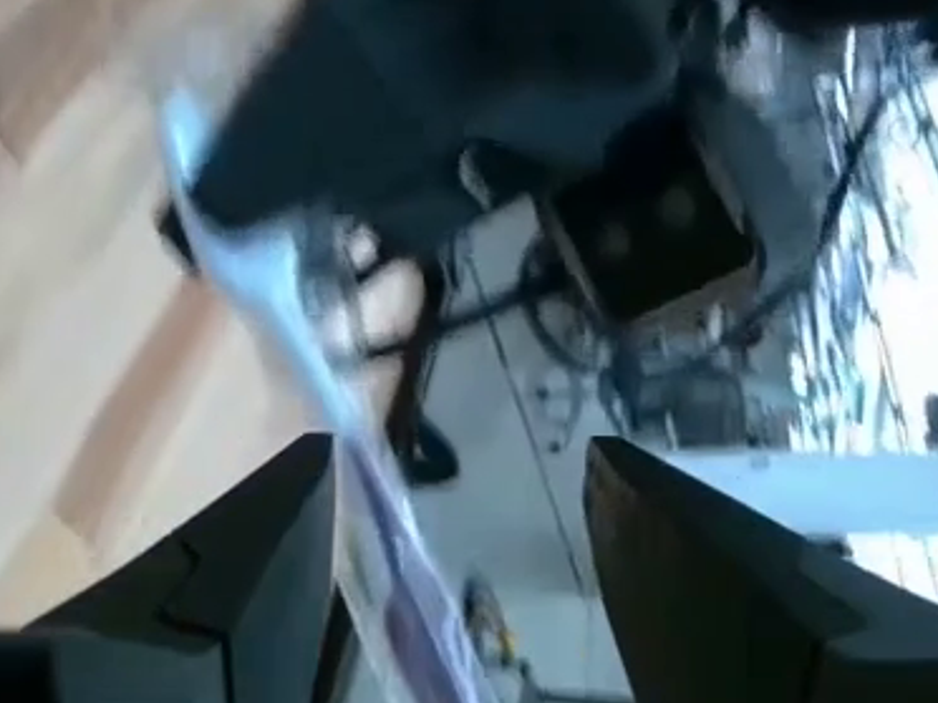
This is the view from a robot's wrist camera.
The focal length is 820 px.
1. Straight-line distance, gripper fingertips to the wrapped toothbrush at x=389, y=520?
~0.015 metres
